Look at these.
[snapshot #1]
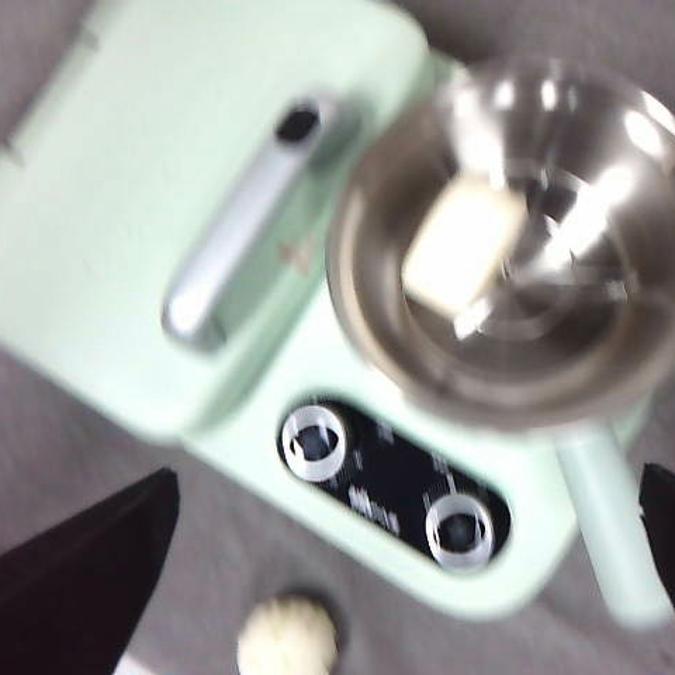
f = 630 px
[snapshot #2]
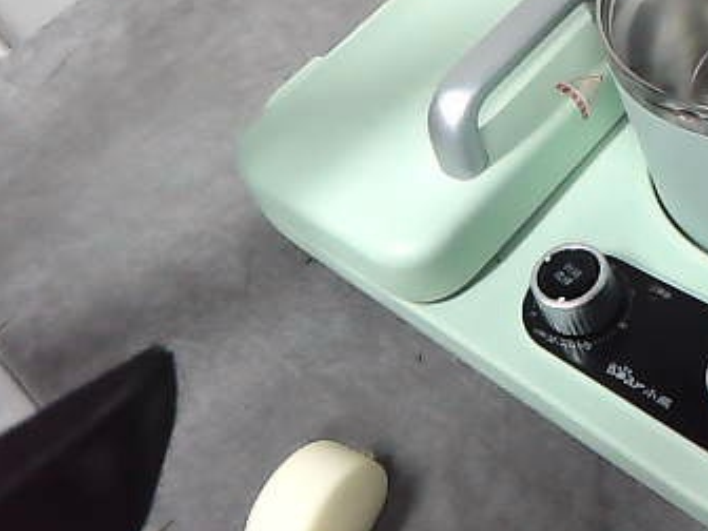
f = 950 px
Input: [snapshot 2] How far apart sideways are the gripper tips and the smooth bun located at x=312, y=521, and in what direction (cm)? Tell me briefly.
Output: About 6.9 cm left.
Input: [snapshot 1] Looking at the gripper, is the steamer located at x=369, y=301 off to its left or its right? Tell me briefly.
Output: Left for the steamer located at x=369, y=301.
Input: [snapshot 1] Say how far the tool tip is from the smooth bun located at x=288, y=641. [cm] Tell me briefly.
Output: roughly 27.9 cm
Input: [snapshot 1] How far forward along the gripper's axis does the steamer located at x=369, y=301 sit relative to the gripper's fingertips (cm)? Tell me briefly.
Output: I'd say 14.2 cm.
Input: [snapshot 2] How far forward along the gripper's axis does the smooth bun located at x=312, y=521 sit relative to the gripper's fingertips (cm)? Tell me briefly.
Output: 20.2 cm from the fingertips.
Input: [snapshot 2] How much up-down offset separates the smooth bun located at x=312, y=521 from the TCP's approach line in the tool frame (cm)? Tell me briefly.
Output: Go 21.0 cm down.
